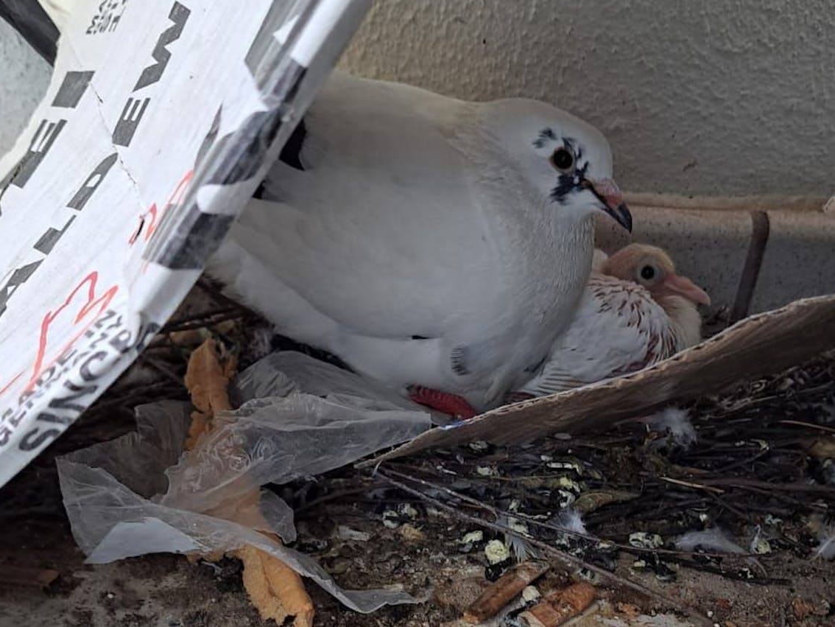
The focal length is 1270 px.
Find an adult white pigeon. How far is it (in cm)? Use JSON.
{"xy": [427, 237], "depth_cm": 67.0}
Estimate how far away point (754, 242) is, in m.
0.91
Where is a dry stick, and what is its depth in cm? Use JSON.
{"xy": [568, 558], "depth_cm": 62.5}
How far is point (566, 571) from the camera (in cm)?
62.9
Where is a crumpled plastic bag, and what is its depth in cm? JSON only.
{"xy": [232, 466], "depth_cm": 61.7}
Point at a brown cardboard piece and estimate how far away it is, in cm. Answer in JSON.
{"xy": [697, 368], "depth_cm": 62.5}
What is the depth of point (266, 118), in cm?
38.6
